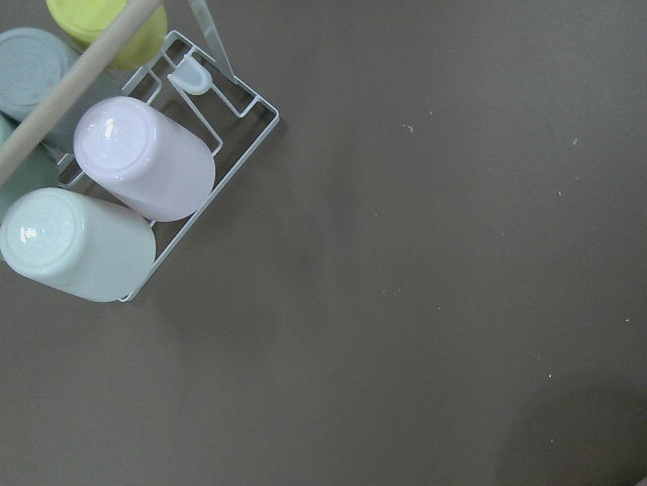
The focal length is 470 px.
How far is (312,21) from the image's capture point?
0.460 metres

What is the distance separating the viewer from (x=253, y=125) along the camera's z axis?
17.96 inches

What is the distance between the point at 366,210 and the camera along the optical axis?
457mm

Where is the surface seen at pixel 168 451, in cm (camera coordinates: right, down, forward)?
(-14.3, 18.8, 43.1)

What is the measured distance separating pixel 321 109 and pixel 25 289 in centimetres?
31.9

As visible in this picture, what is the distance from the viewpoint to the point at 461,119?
0.466 meters

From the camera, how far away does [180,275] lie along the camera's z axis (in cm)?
44.4

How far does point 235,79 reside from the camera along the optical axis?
43.8 centimetres

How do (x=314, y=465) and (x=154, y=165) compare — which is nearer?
(x=154, y=165)

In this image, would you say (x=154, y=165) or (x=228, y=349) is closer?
(x=154, y=165)

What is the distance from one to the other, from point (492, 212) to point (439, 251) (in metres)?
0.066

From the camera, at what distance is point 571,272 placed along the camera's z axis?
457mm

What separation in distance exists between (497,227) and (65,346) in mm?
424

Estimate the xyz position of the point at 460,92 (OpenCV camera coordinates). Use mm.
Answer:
(135, -151, 465)

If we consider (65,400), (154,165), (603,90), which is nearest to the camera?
(154,165)

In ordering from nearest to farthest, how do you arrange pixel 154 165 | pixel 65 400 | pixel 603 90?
pixel 154 165
pixel 65 400
pixel 603 90

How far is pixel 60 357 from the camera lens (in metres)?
0.431

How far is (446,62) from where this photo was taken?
46.6 centimetres

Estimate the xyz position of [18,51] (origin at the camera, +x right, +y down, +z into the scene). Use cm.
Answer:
(-18.4, -11.7, 28.2)

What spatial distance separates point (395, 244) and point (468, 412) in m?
0.176

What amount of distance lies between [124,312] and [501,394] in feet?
1.191

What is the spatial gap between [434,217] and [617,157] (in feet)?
0.633
